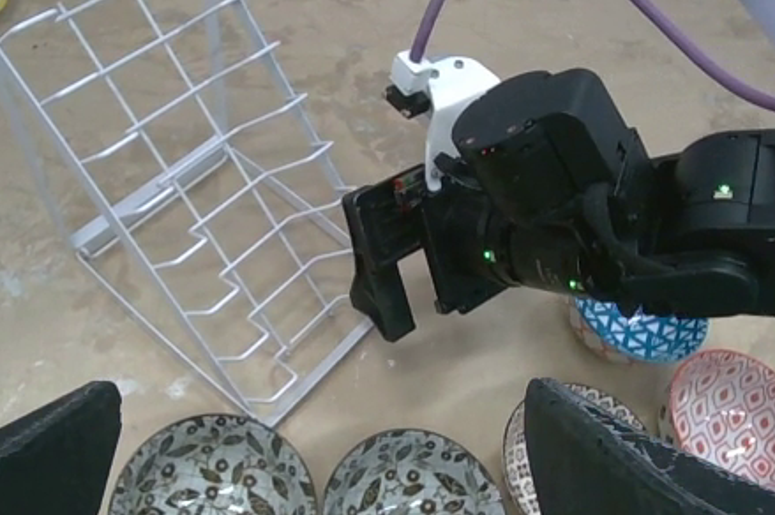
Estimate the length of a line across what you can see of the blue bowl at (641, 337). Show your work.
Actual size ≈ 9.7 cm
Opposite edges: (571, 324), (702, 346)
Size in the image = √((702 - 571)² + (346 - 324)²) = 133 px
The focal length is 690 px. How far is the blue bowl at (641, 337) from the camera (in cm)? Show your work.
Distance from the camera = focal length × actual size / size in the image = 690 × 9.7 / 133 = 50.3 cm
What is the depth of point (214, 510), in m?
0.435
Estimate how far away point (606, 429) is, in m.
0.109
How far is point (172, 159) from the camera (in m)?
0.576
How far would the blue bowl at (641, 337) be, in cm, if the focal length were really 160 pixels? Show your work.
Distance from the camera = focal length × actual size / size in the image = 160 × 9.7 / 133 = 11.7 cm
